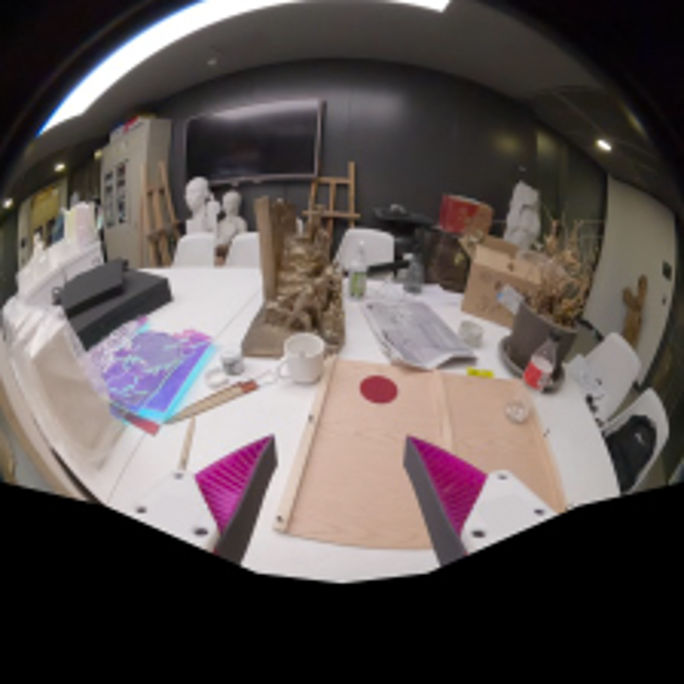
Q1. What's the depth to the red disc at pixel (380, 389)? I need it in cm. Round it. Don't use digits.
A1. sixty-one centimetres

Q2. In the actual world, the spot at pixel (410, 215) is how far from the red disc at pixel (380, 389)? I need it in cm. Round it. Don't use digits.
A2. one hundred eighty-eight centimetres

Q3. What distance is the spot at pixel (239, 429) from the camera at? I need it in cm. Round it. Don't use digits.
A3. forty-eight centimetres

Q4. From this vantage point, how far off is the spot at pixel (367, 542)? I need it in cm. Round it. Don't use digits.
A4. thirty-one centimetres

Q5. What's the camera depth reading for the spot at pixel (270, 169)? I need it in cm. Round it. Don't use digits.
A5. two hundred four centimetres

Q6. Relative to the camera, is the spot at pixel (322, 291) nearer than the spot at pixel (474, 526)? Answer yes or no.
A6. no

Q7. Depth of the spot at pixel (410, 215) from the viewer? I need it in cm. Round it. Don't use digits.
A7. two hundred one centimetres

